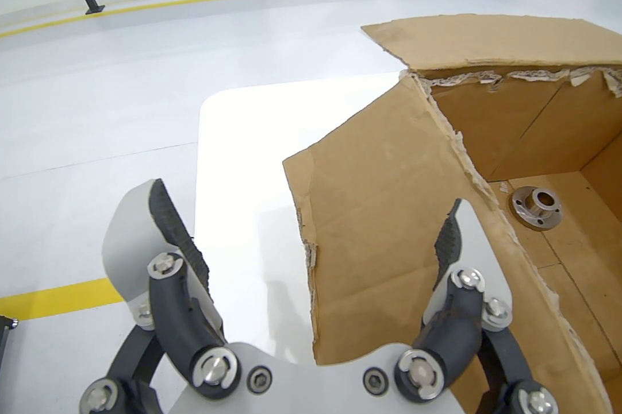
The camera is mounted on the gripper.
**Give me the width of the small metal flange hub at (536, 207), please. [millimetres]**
63 millimetres

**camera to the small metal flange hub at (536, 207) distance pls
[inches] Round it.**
12 inches

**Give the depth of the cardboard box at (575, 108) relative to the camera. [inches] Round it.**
10 inches

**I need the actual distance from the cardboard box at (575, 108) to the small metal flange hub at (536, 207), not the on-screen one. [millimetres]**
109 millimetres

